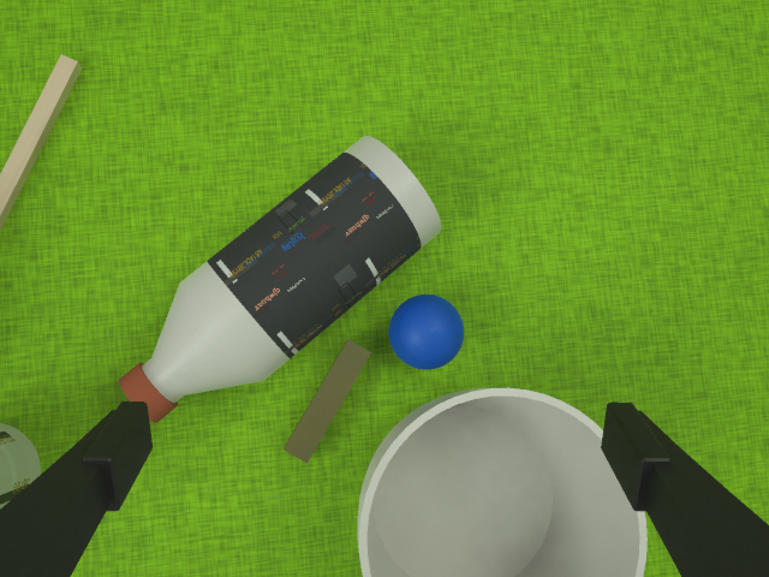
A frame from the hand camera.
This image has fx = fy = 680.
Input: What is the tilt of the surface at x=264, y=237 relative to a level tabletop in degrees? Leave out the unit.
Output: 37
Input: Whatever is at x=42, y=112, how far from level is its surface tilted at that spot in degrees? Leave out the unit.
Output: 1
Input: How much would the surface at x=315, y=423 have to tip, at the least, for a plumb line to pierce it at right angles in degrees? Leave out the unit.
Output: 0
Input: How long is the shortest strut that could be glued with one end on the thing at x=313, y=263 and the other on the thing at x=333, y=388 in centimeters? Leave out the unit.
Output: 1.5
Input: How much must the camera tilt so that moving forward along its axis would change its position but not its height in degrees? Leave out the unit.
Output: 81
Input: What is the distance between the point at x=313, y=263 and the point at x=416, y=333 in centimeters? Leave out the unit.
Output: 7.0
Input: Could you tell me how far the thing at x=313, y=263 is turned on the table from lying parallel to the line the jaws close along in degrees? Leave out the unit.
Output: 41
